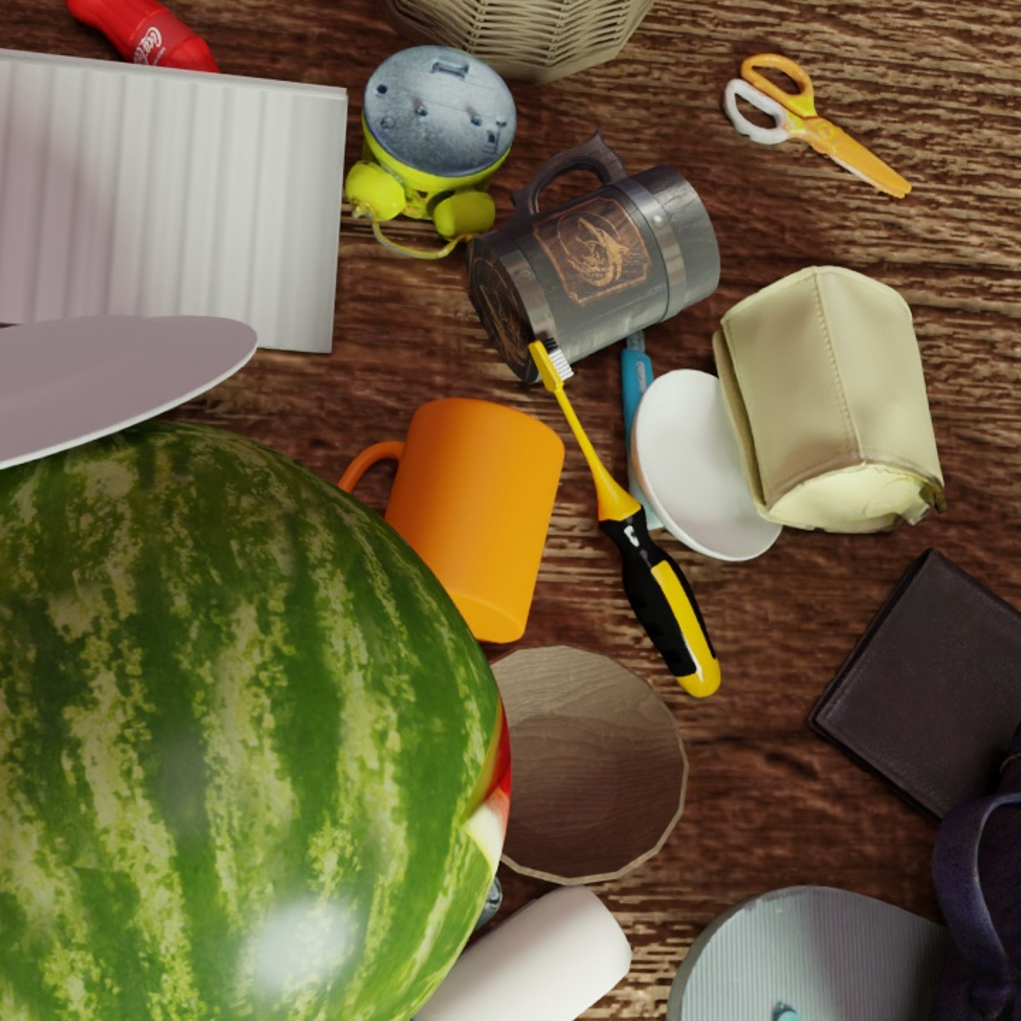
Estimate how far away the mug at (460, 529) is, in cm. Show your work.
Opposite edges: (360, 452), (523, 634)
Physical size ≈ 11.9 cm
Size in pixels = √((523 − 360)² + (634 − 452)²) = 244 px
Focal length ≈ 1300 px
Distance = focal length × physical size ÷ size in pixels = 1300 × 11.9 ÷ 244 = 63.4 cm
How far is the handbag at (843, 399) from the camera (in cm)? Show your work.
Opposite edges: (804, 268), (865, 532)
Physical size ≈ 14.0 cm
Size in pixels = √((865 − 804)² + (532 − 268)²) = 271 px
Distance = focal length × physical size ÷ size in pixels = 1300 × 14.0 ÷ 271 = 67.2 cm
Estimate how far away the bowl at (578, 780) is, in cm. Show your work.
Opposite edges: (578, 648), (578, 886)
Physical size ≈ 11.2 cm
Size in pixels = 886 − 648 = 238 px
Distance = focal length × physical size ÷ size in pixels = 1300 × 11.2 ÷ 238 = 61.2 cm
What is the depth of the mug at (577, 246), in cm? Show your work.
Opposite edges: (477, 313), (695, 191)
Physical size ≈ 13.1 cm
Size in pixels = √((695 − 477)² + (313 − 191)²) = 250 px
Distance = focal length × physical size ÷ size in pixels = 1300 × 13.1 ÷ 250 = 68.1 cm
